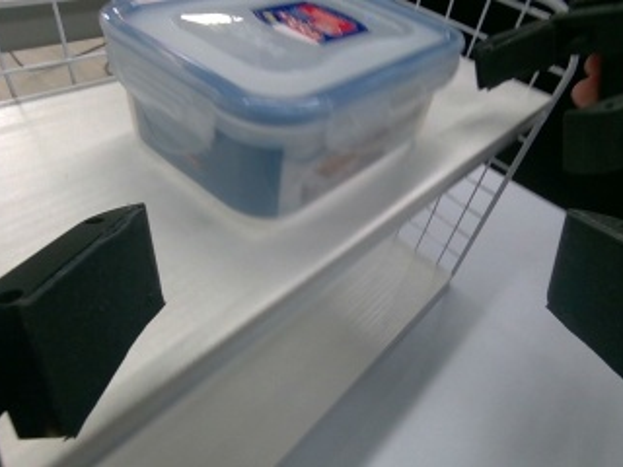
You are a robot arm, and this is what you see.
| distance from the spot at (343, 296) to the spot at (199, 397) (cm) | 14.1 |
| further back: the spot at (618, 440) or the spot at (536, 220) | spot at (536, 220) |
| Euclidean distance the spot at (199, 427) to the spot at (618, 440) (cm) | 31.6 |
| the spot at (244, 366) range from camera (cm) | 30.7 |
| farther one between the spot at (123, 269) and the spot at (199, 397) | spot at (199, 397) |
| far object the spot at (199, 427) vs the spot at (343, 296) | spot at (343, 296) |
